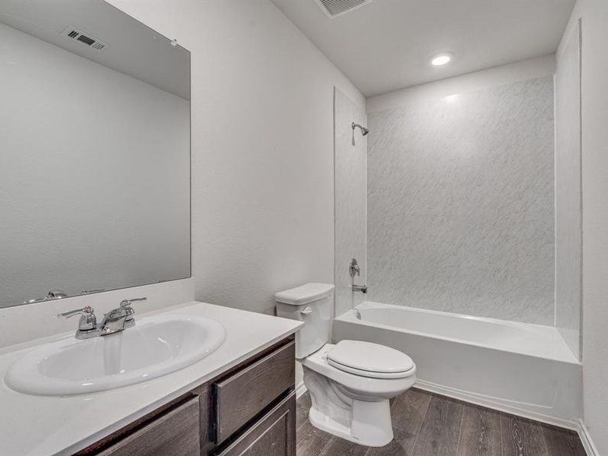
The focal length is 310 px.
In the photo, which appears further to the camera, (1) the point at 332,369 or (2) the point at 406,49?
(2) the point at 406,49

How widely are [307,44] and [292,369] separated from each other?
2184 mm

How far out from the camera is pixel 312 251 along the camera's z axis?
232 cm

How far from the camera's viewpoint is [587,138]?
5.67ft

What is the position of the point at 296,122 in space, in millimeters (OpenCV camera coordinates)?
(-53, -723, 2154)

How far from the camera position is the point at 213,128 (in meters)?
1.50

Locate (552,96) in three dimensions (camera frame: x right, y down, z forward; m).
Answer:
(1.98, -1.05, 2.57)

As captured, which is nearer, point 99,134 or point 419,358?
point 99,134

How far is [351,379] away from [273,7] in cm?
222

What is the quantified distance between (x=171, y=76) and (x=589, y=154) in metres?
2.12

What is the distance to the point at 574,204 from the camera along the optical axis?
78.0 inches

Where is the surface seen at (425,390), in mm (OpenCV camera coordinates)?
(885, 1191, 2326)

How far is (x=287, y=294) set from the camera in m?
1.87

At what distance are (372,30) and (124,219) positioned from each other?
206cm

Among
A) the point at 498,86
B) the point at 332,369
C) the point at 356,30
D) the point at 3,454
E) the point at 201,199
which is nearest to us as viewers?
the point at 3,454

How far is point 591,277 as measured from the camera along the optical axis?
1679 mm

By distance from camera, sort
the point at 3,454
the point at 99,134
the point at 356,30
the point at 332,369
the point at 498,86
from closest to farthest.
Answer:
the point at 3,454
the point at 99,134
the point at 332,369
the point at 356,30
the point at 498,86

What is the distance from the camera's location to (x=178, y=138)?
1.32 m

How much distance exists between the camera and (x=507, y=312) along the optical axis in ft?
8.86

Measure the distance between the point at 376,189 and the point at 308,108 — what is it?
131cm

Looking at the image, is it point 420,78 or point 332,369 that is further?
point 420,78

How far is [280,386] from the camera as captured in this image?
102cm

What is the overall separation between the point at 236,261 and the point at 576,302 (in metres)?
2.06
